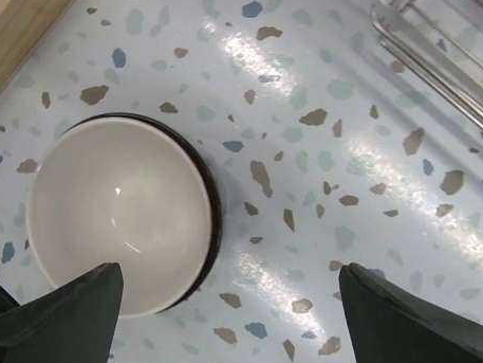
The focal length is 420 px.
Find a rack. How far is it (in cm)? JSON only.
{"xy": [471, 85], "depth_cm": 28.7}
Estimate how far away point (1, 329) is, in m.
0.087
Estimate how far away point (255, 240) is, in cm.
33.4
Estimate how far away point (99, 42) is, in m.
0.342
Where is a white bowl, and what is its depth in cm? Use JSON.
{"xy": [124, 195], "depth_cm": 29.8}
